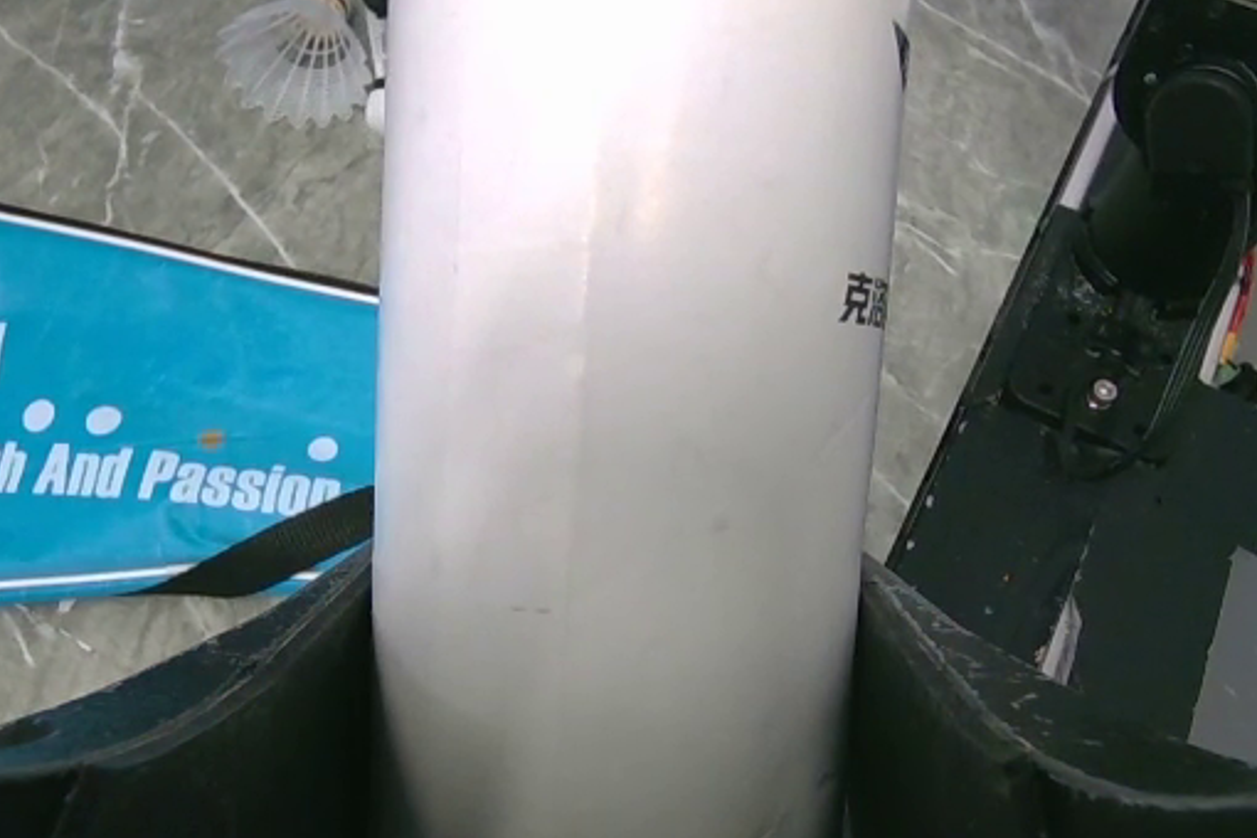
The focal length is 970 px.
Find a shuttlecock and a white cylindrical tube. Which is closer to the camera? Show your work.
Shuttlecock: at (294, 55), depth ≈ 47.9 cm
White cylindrical tube: at (646, 85), depth ≈ 8.9 cm
Compare the depths: 8.9 < 47.9
Closer to the camera: white cylindrical tube
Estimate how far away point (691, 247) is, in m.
0.091
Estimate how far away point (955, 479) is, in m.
0.377
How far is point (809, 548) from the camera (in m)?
0.102
